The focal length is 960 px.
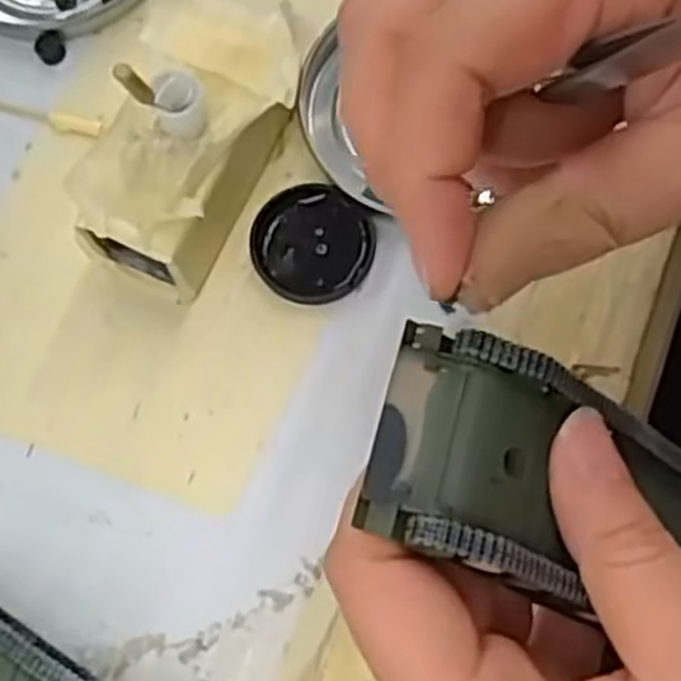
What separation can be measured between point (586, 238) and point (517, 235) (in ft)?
0.044

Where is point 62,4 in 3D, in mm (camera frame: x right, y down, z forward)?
(-92, -111, 314)

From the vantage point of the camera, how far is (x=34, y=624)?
0.259 m

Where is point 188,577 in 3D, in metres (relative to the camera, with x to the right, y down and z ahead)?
(-0.041, 0.064, 0.261)

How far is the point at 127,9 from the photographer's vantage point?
0.309 meters

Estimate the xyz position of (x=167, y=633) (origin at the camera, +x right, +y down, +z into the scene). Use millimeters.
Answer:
(-46, 77, 257)

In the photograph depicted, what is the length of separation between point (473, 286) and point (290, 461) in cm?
11.1

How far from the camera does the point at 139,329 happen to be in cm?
28.0

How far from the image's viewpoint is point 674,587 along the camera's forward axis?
18.1 cm

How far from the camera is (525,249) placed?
0.174 m

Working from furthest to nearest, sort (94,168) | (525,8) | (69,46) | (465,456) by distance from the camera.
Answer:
(69,46) > (94,168) > (465,456) > (525,8)

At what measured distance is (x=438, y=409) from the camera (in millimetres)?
187

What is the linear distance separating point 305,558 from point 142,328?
81 millimetres

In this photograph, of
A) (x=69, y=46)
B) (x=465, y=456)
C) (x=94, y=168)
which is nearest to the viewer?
(x=465, y=456)

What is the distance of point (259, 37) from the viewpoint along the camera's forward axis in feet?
0.884

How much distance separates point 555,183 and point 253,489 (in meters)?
0.131

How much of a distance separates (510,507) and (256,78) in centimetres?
14.2

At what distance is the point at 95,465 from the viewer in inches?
10.68

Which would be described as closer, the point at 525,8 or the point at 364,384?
the point at 525,8

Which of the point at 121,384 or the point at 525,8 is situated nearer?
the point at 525,8

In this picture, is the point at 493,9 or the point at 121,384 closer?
the point at 493,9

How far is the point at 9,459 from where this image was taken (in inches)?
10.81

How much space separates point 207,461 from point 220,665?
0.054m
